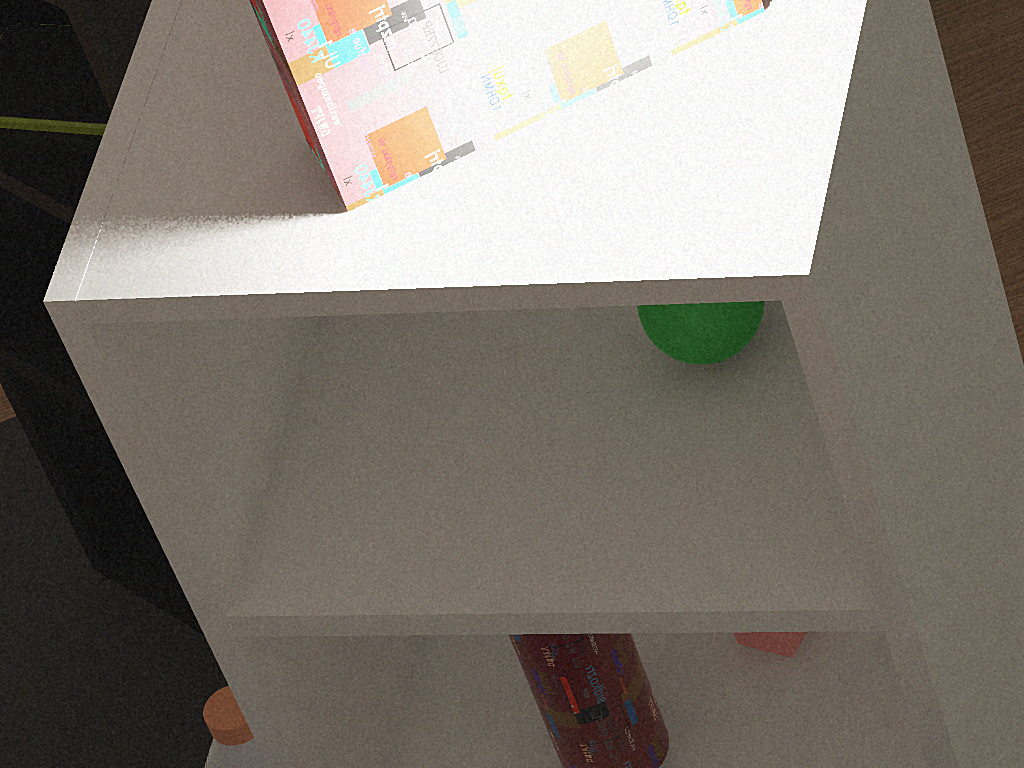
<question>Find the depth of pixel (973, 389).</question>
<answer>approximately 2.0m</answer>
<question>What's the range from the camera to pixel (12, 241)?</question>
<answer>approximately 2.4m</answer>
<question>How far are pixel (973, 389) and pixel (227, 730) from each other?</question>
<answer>approximately 0.5m</answer>
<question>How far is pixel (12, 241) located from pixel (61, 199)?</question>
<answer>approximately 0.2m</answer>
